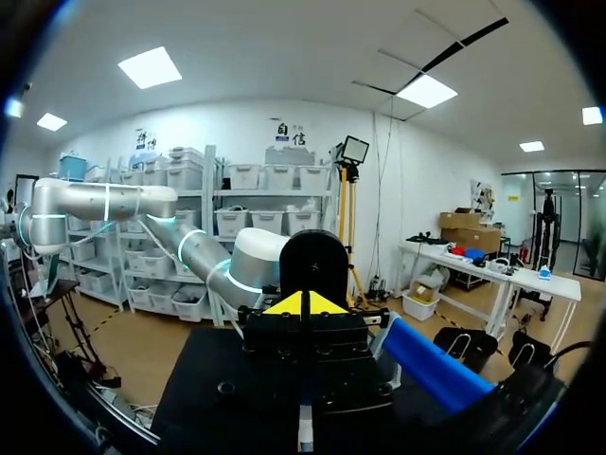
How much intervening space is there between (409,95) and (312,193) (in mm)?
1757

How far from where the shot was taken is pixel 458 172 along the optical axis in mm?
2931

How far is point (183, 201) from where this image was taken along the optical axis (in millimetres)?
1980

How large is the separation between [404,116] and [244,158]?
2385 millimetres

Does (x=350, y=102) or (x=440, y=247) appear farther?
(x=350, y=102)

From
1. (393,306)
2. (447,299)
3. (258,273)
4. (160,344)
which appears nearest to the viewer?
(258,273)

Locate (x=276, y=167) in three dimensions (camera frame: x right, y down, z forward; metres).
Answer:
(-0.284, -0.496, 1.764)

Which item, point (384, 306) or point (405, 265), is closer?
point (384, 306)

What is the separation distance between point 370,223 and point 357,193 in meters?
0.427

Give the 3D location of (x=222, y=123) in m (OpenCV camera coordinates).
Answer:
(-1.048, -1.206, 2.092)

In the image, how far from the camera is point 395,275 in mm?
2715

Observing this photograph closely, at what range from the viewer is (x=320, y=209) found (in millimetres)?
2290

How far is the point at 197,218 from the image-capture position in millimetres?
1744

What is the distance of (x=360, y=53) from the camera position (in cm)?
128.6

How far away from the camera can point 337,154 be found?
170.0 centimetres

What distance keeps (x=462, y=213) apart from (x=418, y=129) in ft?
5.149

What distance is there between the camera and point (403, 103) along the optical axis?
2.117 metres

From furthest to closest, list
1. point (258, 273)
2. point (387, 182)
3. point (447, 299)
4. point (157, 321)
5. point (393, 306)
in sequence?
point (387, 182) > point (393, 306) > point (447, 299) > point (157, 321) > point (258, 273)

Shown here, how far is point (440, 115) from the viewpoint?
216.1cm

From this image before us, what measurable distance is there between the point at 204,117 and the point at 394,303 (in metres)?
3.441

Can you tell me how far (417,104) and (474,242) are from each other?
7.032 ft

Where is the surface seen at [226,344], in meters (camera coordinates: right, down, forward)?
(-0.282, 0.431, 0.564)

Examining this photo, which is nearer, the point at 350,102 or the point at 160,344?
the point at 160,344
